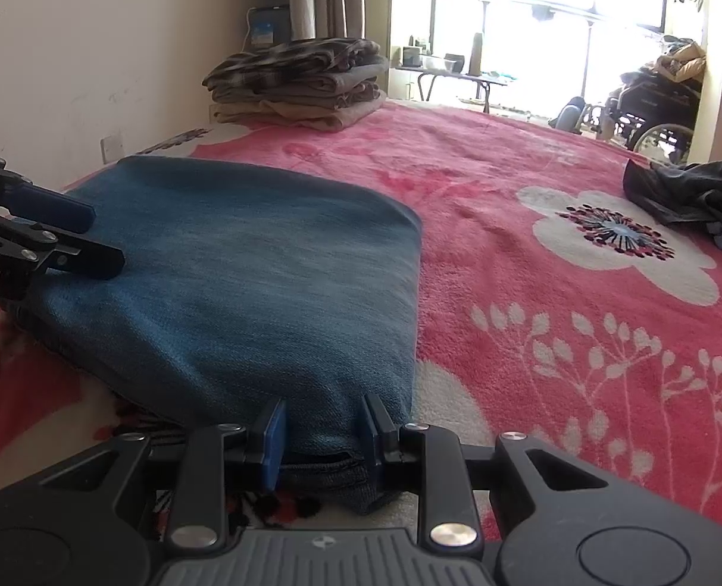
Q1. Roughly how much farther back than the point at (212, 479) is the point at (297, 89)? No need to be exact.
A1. 21 inches farther.

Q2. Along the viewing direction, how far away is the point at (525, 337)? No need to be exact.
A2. It's about 9 inches away.

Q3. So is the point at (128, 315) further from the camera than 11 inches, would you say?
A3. Nope.

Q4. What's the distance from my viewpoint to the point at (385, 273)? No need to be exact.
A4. Maybe 10 inches.

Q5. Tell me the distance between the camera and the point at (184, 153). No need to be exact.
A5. About 20 inches.

